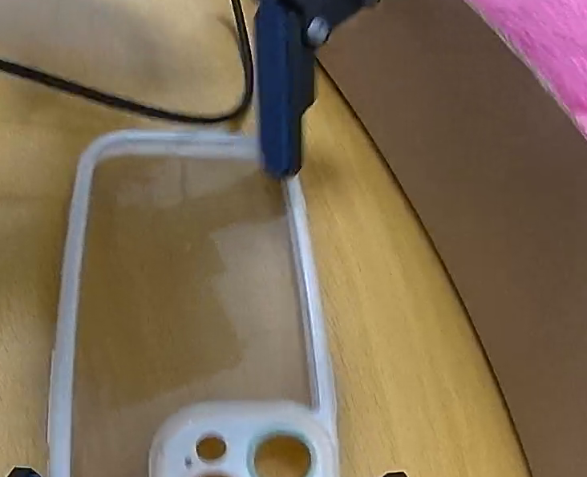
Question: Tell me the distance from the camera to point (95, 164).
Answer: 16.7 cm, roughly.

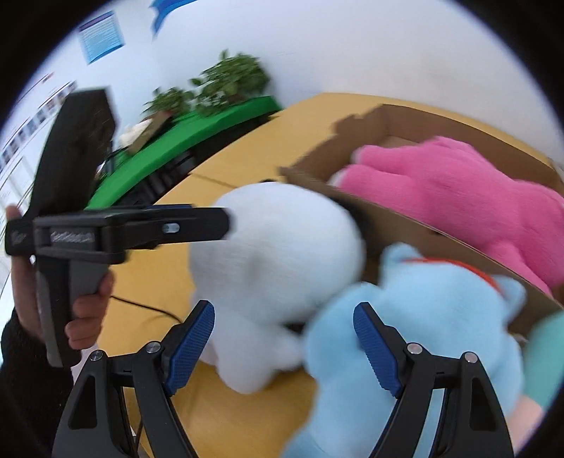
Question: Tell me the distance from the camera to point (273, 383).
Answer: 17.8 cm, roughly.

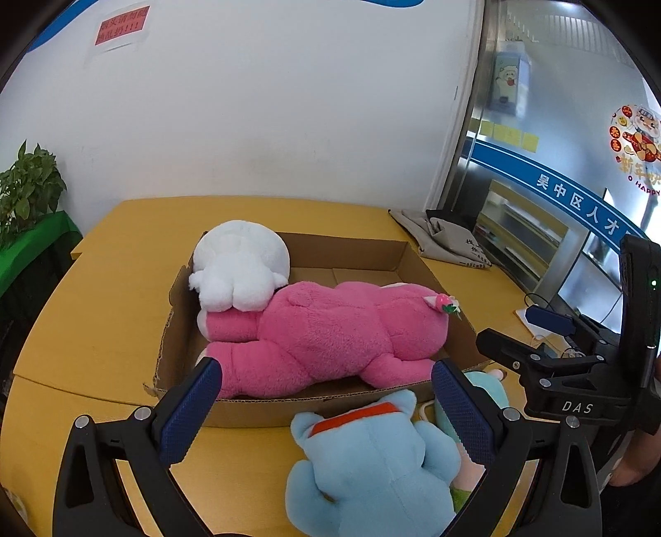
Question: Tell me the distance from the camera to point (437, 231).
Answer: 81.0 cm, roughly.

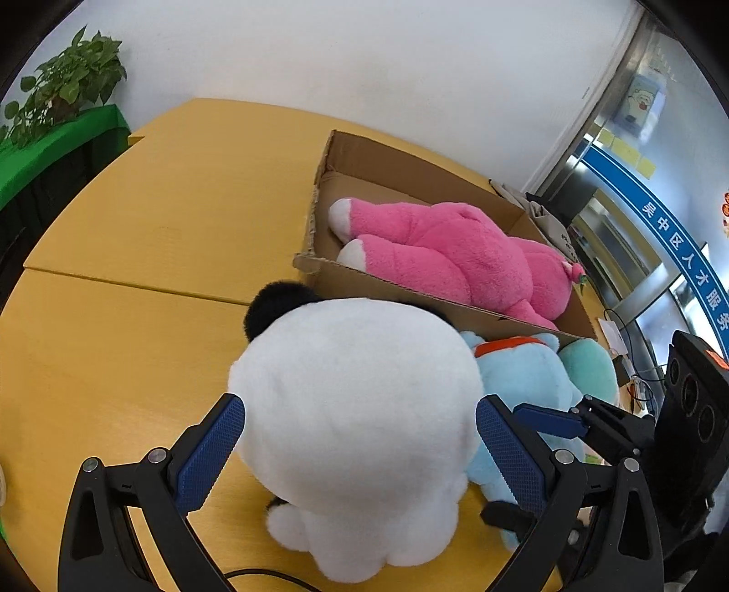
Question: Tell me the distance from the camera to point (264, 446).
Answer: 11.4 cm, roughly.

